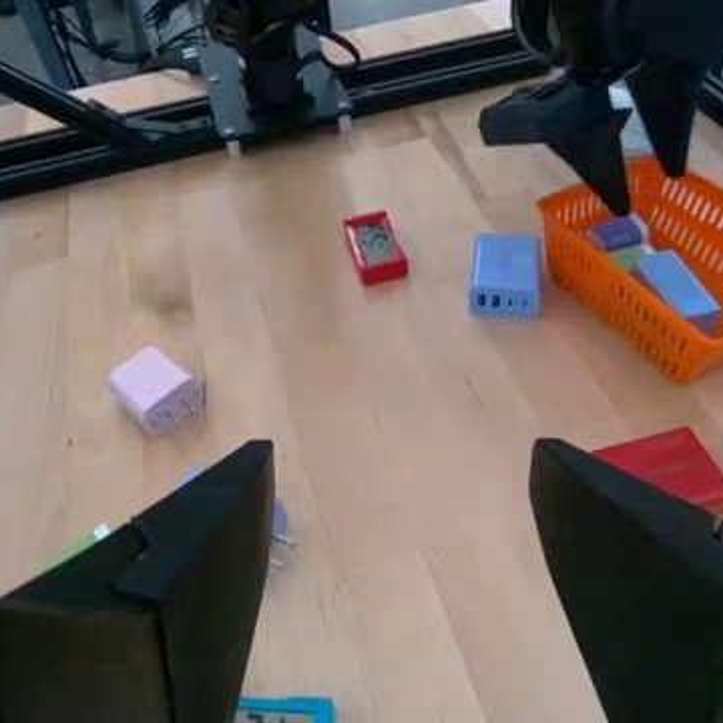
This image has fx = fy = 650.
Which side of the fingers is the blue block seen at x=501, y=288 on, and how far over? Round it. Reply in plain English. Roughly 9 centimeters to the right for the blue block seen at x=501, y=288.
How far ahead of the fingertips is the red block seen at x=665, y=458, measured along the gripper's pointing direction? Round it. Reply in plain English. 20 centimeters more.
The gripper tips — how far from the red clock seen at x=380, y=260? Round it. Reply in plain English. Close to 38 centimeters.
Tell me the along-axis distance from the gripper's tips to the blue block seen at x=501, y=288. Round it. Reply in plain English. Roughly 32 centimeters ahead of the tips.
